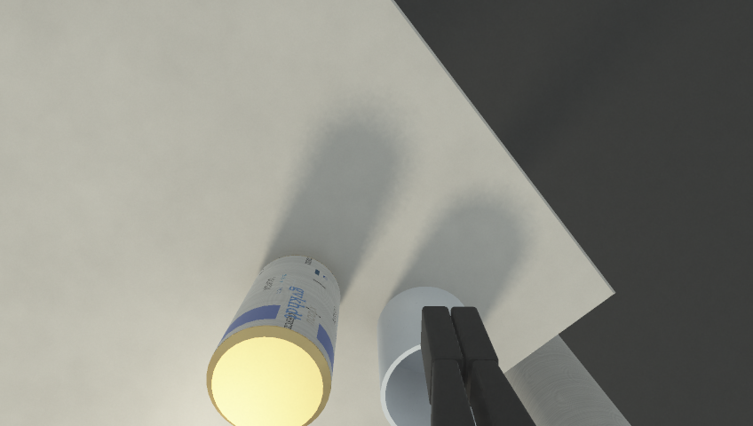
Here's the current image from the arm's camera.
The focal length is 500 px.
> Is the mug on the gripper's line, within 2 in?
No
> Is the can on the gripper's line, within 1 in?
No
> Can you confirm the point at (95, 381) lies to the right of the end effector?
No
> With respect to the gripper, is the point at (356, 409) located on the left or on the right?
Left
